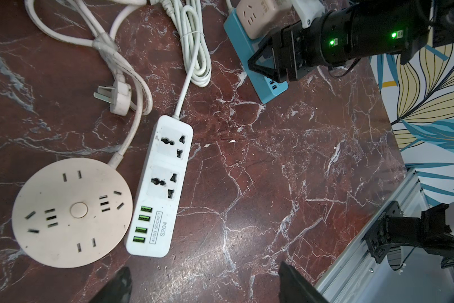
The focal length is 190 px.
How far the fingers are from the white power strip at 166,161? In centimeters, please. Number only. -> 15.9
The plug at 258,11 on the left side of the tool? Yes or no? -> no
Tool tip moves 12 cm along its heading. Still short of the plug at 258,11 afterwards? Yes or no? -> yes
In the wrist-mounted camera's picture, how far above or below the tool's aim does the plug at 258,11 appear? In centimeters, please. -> 15.7 up
